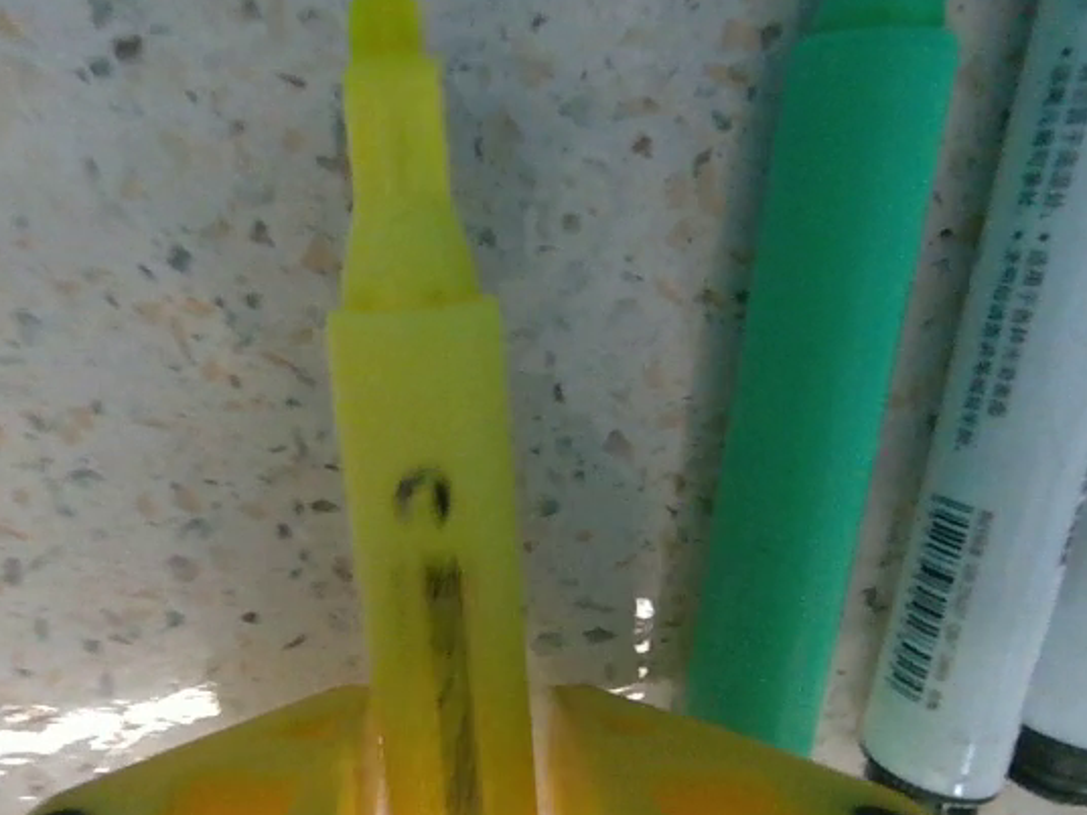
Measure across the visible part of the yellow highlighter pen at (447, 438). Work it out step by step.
True span ≈ 1.6 cm
Edge pixels: (341, 447), (507, 434)
Apparent span = √((507 − 341)² + (447 − 434)²) = 167 px
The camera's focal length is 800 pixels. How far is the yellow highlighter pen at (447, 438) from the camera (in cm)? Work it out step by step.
Depth = focal length × true span / apparent span = 800 × 1.6 / 167 = 7.7 cm
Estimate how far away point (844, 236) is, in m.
0.075
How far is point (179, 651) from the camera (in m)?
0.094
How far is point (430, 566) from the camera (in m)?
0.074
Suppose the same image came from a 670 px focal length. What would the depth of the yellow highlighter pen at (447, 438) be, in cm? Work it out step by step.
Depth = focal length × true span / apparent span = 670 × 1.6 / 167 = 6.4 cm
